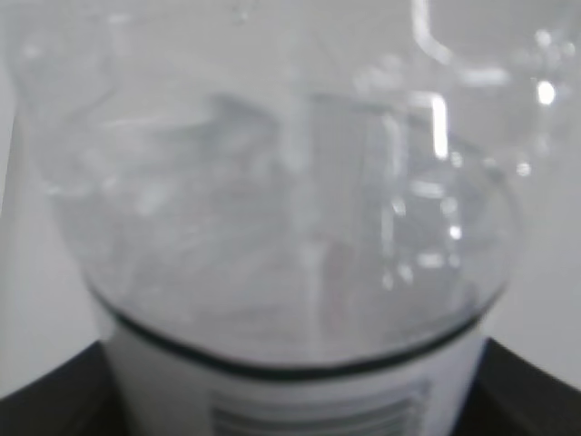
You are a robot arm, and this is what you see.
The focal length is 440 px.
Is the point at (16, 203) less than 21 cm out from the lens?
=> no
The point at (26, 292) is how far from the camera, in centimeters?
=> approx. 38.8 cm
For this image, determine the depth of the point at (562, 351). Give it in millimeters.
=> approx. 249 mm
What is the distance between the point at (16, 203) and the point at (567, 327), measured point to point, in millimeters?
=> approx. 451 mm
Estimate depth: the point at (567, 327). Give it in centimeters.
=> approx. 25.4 cm
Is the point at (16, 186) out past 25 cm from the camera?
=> yes
